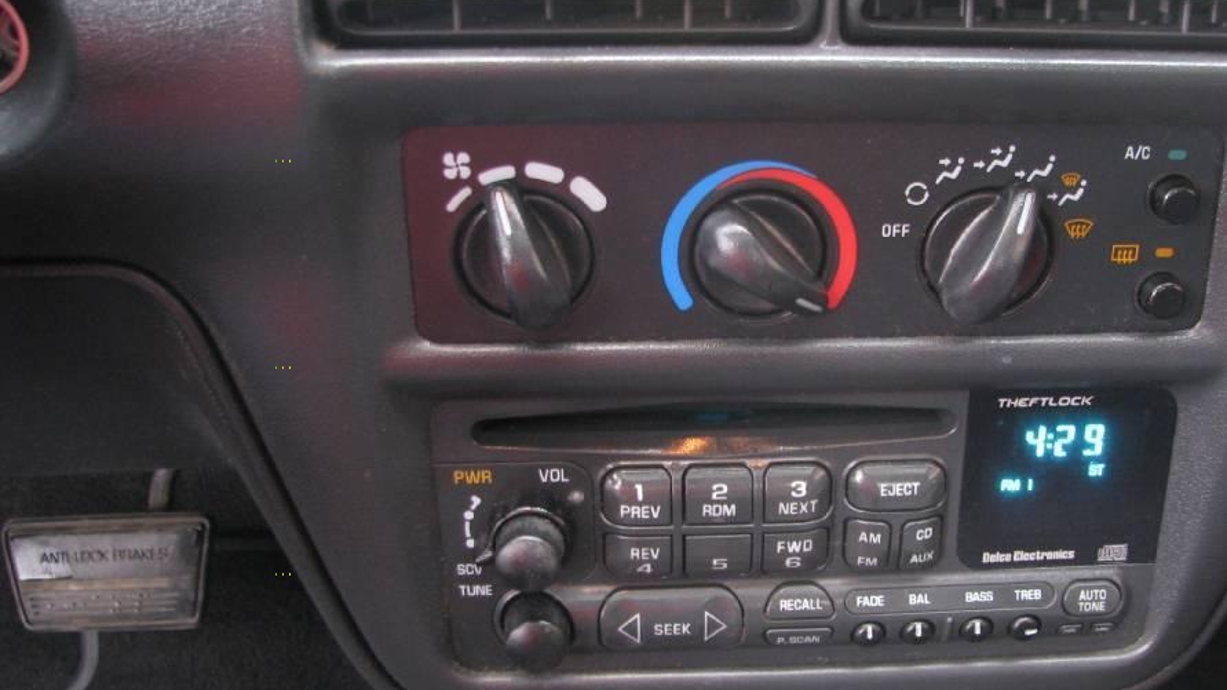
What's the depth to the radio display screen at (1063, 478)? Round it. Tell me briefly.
Roughly 21 inches from the viewpoint.

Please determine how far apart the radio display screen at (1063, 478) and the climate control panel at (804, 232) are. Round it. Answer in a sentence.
My estimate is 4 inches.

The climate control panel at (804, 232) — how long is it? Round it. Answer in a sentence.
I'd guess 8 inches.

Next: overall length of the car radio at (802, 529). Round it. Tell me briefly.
Somewhere around 8 inches.

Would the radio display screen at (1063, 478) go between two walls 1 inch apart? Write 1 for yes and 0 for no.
0

